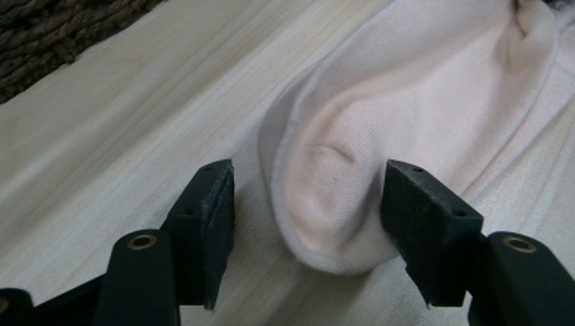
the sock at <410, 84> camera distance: 4.5 in.
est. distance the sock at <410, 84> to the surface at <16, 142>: 5.7 in.
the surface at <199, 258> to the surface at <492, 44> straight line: 5.4 in.
